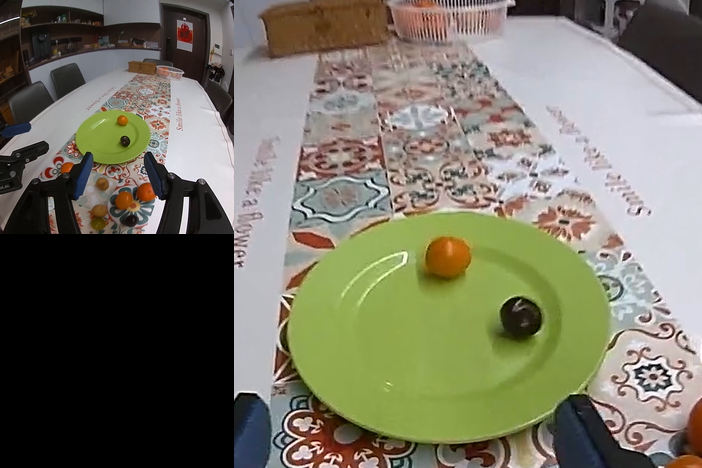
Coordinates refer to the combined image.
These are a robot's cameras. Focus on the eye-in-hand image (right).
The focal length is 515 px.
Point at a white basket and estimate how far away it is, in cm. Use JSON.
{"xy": [450, 13], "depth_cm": 92.9}
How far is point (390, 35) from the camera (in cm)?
104.5
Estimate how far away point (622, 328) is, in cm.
34.7
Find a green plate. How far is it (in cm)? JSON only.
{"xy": [385, 361], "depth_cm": 33.5}
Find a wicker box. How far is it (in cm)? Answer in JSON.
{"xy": [323, 25], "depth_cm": 95.4}
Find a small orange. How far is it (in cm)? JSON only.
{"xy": [447, 257], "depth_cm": 38.4}
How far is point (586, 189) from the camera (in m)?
0.495
